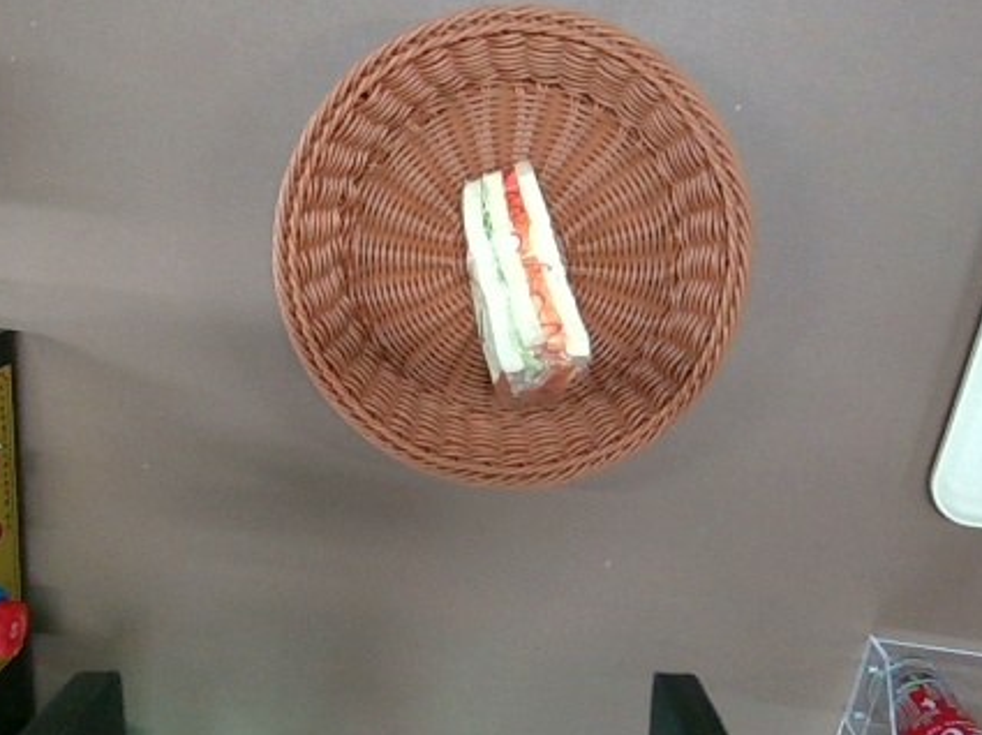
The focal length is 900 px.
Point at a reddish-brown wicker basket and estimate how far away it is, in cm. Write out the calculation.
Position in the image: (366, 137)
Edges: (512, 8), (512, 484)
Size in pixels = 484 − 8 = 476 px
True size ≈ 29.0 cm
Distance = focal length × true size ÷ size in pixels = 900 × 29.0 ÷ 476 = 54.8 cm
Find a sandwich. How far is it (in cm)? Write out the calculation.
Position in the image: (523, 285)
Edges: (474, 296), (564, 267)
Size in pixels = √((564 − 474)² + (296 − 267)²) = 95 px
True size ≈ 5.4 cm
Distance = focal length × true size ÷ size in pixels = 900 × 5.4 ÷ 95 = 51.2 cm
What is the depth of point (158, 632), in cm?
70.2
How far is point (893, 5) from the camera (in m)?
0.545
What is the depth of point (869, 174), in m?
0.574
